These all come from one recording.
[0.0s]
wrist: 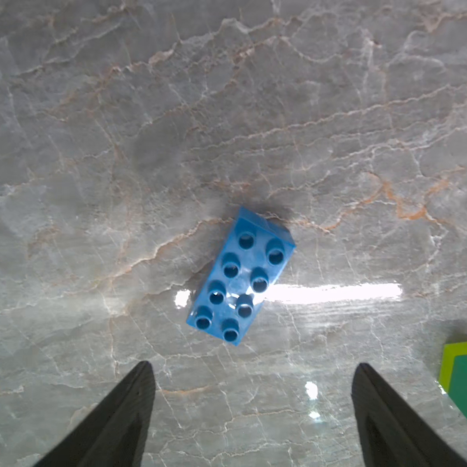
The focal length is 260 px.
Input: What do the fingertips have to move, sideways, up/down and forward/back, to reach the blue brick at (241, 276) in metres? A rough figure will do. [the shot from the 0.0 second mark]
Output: 0.00 meters left, 0.01 meters up and 0.04 meters forward to get there.
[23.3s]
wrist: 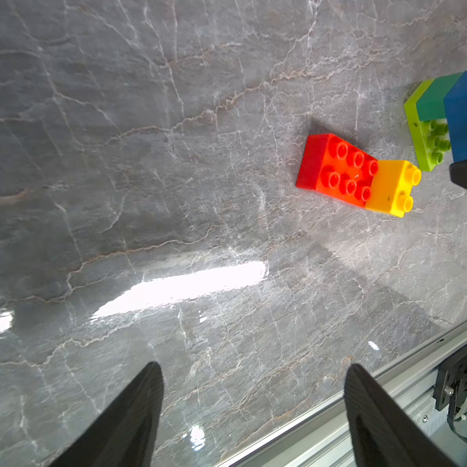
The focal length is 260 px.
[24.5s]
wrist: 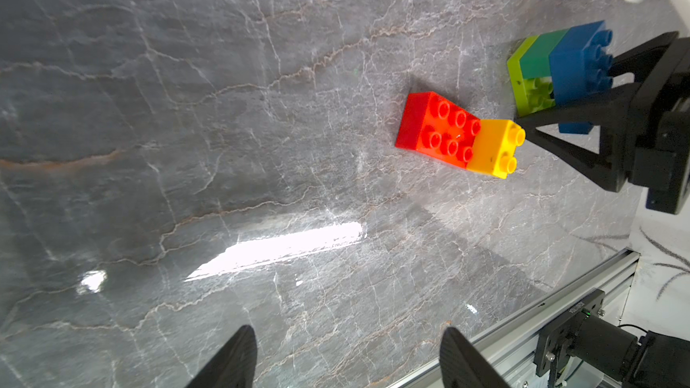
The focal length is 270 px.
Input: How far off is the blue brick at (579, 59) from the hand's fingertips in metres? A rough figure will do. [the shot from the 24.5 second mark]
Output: I estimate 0.22 meters.
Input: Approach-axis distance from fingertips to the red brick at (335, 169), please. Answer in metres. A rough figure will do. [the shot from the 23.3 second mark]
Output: Something like 0.09 meters.
